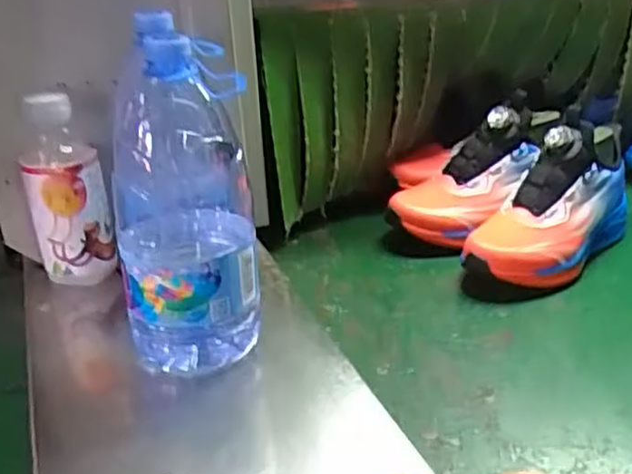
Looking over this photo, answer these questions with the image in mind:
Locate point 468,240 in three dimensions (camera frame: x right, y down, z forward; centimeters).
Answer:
(15.8, 0.4, 74.3)

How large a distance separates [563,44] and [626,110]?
0.423ft

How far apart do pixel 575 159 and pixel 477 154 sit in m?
0.118

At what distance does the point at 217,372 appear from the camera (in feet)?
1.843

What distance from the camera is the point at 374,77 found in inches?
31.90

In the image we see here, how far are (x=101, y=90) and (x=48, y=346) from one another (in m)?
0.233

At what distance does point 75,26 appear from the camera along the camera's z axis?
0.651 m

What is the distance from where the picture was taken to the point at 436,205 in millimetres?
792

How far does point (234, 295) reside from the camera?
0.558 metres

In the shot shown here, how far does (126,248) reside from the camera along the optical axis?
0.538m

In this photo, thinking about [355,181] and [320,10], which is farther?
[355,181]

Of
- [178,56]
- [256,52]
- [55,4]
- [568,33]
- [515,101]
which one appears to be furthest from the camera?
[568,33]

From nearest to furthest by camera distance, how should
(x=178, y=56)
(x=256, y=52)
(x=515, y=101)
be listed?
(x=178, y=56) < (x=256, y=52) < (x=515, y=101)

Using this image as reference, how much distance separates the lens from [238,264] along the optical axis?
550 millimetres

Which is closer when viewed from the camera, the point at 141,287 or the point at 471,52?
the point at 141,287

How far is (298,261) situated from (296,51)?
0.730 feet

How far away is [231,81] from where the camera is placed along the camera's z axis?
0.544 meters

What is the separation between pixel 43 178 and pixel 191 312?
20.9 cm

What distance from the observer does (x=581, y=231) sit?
0.738 metres

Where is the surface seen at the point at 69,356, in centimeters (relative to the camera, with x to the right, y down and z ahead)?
(-22.1, 10.8, 66.6)

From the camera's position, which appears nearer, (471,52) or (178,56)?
(178,56)

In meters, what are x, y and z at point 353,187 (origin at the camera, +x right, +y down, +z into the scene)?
(0.048, -0.064, 0.930)

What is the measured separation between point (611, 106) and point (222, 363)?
72.2 centimetres
